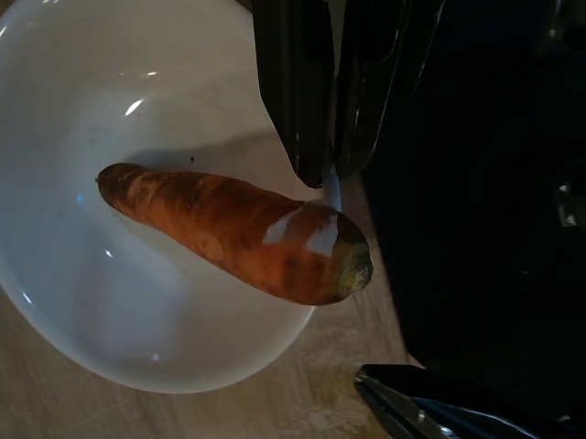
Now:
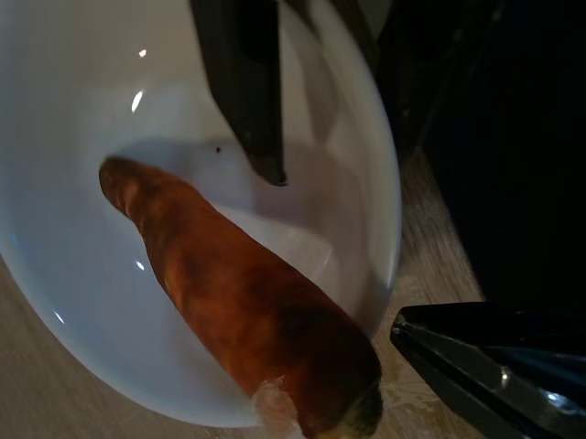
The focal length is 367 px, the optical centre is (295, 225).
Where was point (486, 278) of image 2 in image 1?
[409, 336]
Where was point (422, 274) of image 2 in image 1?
[364, 329]
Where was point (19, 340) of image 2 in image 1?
out of view
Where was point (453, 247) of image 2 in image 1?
[389, 311]
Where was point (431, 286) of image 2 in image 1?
[370, 338]
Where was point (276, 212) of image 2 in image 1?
hidden
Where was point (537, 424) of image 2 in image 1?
on the gripper
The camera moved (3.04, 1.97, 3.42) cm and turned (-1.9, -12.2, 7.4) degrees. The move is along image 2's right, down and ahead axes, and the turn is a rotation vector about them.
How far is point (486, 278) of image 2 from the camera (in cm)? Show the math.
In image 1: (409, 336)
Lens distortion: small
Without the rotation = (409, 336) rotated by (1.9, 12.2, -7.4) degrees = (515, 311)
Shift in y = 311 - 278 = 33 px
Pixels from centre = 311 - 225 = 86 px
Depth = (focal length × move down - pixels from centre × move ahead) / shift = (367 × 1.97 - 86 × 3.42) / 33 = (722.99 - 294.12) / 33 = 428.87 / 33 = 13.0 cm
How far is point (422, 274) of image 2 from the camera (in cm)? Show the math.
In image 1: (364, 329)
Lens distortion: small
Without the rotation = (364, 329) rotated by (1.9, 12.2, -7.4) degrees = (462, 307)
Shift in x = 462 - 422 = 40 px
Pixels from centre = 462 - 295 = 167 px
Depth = (focal length × move right - pixels from centre × move ahead) / shift = (367 × 3.04 - 167 × 3.42) / 40 = (1115.68 - 571.14) / 40 = 544.54 / 40 = 13.6 cm
